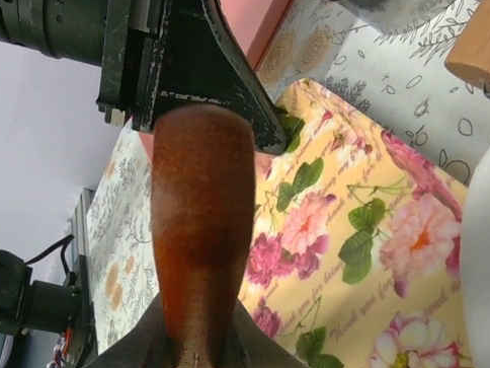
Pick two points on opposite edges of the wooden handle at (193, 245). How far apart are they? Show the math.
Actual span ≈ 1.4 cm
Endpoints: (154, 245), (249, 245)
Span in the image = 249 − 154 = 95 px
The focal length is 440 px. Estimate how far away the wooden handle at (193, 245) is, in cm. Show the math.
Depth = focal length × actual span ÷ span in the image = 440 × 1.4 ÷ 95 = 6.5 cm
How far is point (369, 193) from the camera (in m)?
0.187
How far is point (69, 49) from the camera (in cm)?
22.0
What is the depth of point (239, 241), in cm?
6.4
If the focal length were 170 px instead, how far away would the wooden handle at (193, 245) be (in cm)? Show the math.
Depth = focal length × actual span ÷ span in the image = 170 × 1.4 ÷ 95 = 2.5 cm
